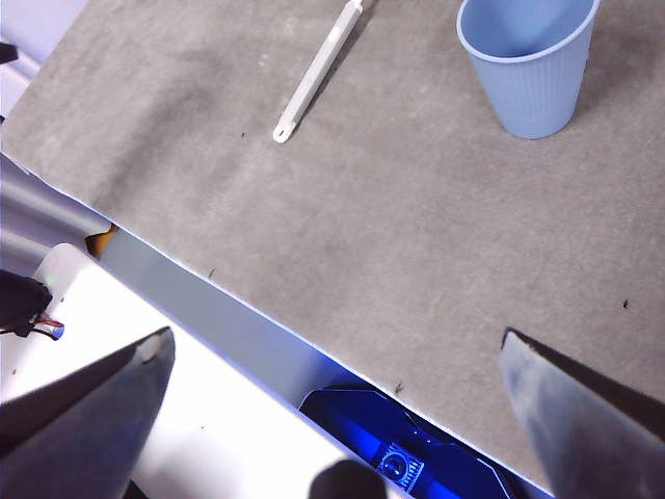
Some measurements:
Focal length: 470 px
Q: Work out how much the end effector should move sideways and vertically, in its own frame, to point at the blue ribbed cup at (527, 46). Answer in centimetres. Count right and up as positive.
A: 14.1, 8.6
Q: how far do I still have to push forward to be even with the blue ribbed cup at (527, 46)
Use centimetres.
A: 26.9
